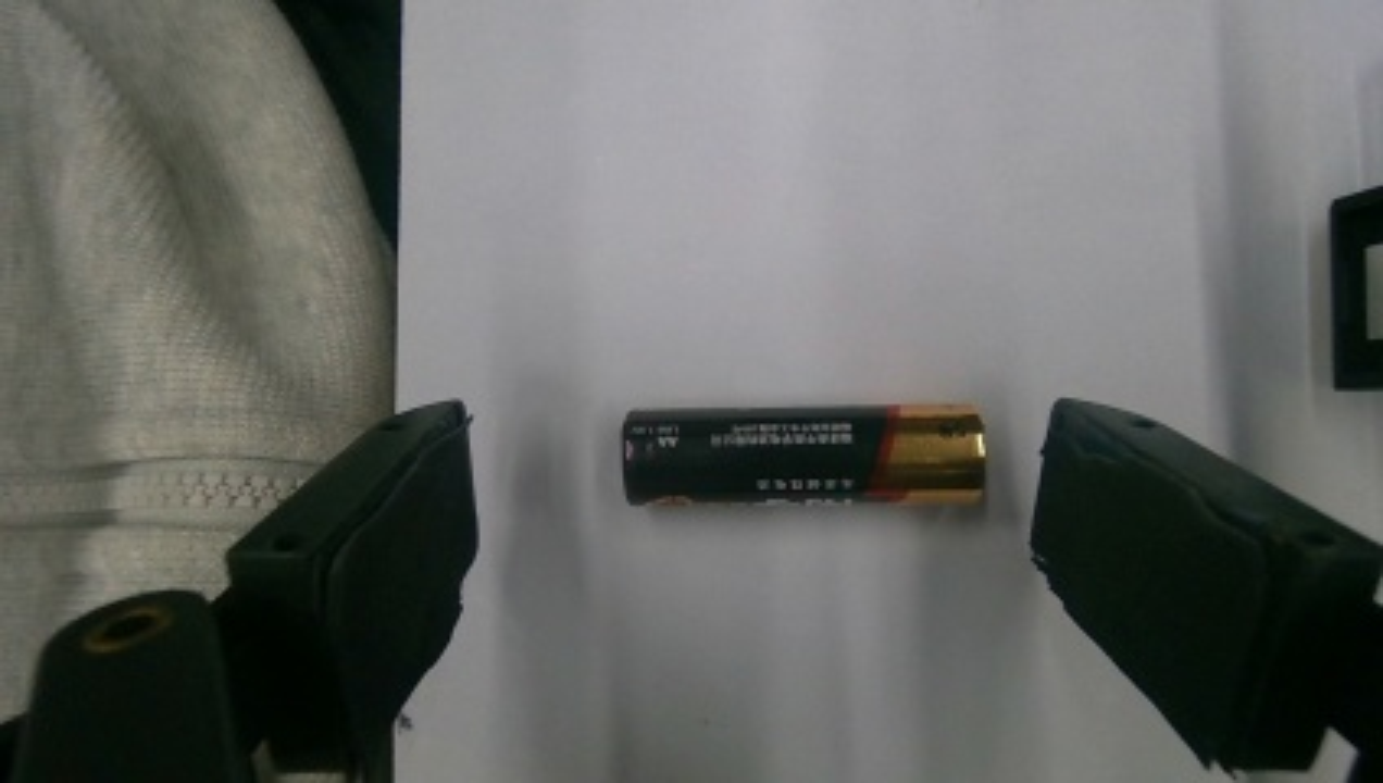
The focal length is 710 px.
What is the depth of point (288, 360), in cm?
13.8
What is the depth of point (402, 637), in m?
0.074
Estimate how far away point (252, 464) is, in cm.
12.5
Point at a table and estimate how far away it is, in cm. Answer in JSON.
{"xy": [817, 161], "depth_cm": 11.0}
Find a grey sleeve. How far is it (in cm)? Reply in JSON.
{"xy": [181, 278], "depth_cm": 13.4}
